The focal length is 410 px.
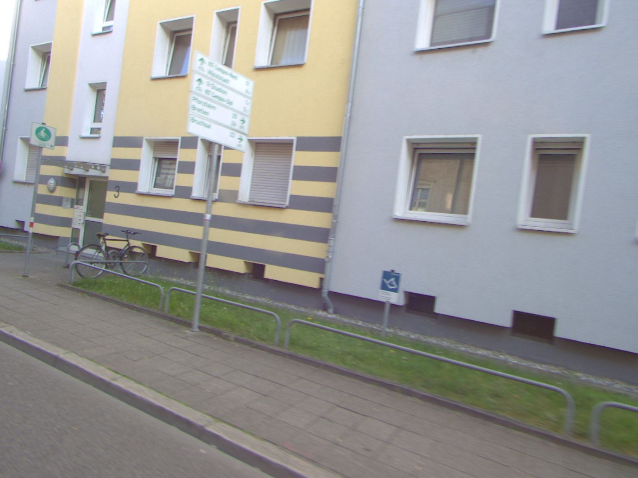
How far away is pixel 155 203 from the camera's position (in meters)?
9.90

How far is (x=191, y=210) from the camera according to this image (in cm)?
935

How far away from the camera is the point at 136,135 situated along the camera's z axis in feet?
34.0

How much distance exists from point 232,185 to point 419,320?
4.75 meters

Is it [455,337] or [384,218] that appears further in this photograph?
[384,218]

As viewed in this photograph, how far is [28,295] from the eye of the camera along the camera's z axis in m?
6.63

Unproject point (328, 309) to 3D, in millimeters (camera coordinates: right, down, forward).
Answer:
(181, 1292, 7659)

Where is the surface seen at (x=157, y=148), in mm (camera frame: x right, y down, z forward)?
(-4063, -2189, 10361)

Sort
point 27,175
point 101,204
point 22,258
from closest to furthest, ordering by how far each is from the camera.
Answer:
point 22,258 → point 101,204 → point 27,175

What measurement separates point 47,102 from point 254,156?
25.7 feet

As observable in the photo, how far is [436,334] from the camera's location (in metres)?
6.57

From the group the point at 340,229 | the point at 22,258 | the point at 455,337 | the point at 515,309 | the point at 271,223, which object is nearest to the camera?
the point at 515,309

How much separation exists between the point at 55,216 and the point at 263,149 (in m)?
7.06

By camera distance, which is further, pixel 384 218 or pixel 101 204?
pixel 101 204

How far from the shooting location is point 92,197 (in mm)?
12472

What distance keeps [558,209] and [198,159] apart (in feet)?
23.9

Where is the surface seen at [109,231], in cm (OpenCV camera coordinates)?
(-540, -18, 1061)

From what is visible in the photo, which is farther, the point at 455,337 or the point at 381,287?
the point at 381,287

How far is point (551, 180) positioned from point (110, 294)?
24.0 ft

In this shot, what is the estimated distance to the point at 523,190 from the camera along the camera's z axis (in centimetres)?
600

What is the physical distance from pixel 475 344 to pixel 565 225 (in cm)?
216

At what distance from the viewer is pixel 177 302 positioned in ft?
22.9

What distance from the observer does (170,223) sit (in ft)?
31.5
